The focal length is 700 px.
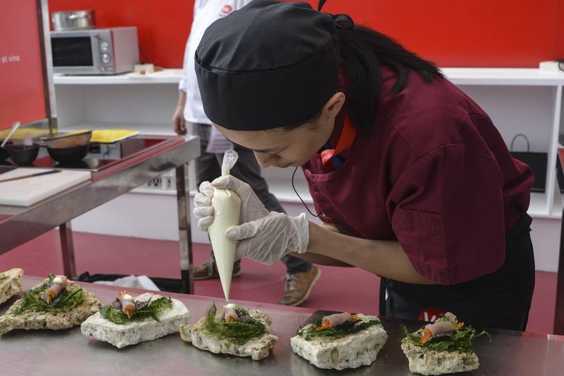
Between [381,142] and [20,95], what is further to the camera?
[20,95]

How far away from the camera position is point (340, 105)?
4.47 feet

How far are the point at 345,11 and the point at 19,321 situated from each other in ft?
11.9

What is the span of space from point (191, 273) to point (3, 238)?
5.01 feet

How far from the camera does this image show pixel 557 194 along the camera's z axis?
413cm

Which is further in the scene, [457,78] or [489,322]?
[457,78]

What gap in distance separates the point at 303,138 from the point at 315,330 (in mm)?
368

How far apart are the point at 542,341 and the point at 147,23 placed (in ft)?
13.9

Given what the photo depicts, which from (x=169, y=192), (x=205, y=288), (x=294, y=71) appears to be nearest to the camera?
(x=294, y=71)

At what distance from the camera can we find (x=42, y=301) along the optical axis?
149 centimetres

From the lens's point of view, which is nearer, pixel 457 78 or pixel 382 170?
pixel 382 170

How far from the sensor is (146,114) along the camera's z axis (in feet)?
17.1

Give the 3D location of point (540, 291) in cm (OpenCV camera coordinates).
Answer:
(136, 55, 376)

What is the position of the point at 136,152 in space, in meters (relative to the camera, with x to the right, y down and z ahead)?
(-0.58, -0.14, 2.81)

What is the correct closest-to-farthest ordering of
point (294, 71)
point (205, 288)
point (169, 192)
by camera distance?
1. point (294, 71)
2. point (205, 288)
3. point (169, 192)

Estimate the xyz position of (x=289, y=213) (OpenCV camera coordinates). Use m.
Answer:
(0.04, 0.16, 4.34)

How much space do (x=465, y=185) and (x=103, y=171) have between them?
155 cm

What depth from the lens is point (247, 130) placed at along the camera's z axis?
1340mm

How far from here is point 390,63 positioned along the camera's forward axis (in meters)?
1.45

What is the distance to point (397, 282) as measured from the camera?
1.74m

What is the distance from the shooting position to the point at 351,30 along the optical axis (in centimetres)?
146

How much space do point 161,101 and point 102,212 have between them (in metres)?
0.92

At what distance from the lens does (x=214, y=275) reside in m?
4.07
